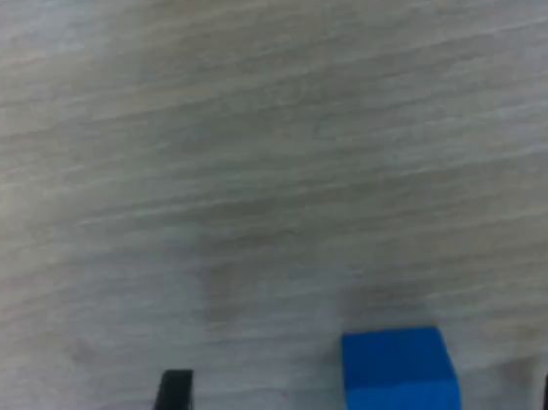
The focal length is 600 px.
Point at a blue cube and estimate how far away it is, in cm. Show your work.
Location: (394, 368)
Opposite edges: (343, 368), (453, 368)
Size in pixels = 453 − 343 = 110 px
Actual size ≈ 2.5 cm
Distance = focal length × actual size / size in pixels = 600 × 2.5 / 110 = 13.6 cm
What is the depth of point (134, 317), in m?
0.17
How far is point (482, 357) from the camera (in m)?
0.16
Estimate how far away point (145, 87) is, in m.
0.15
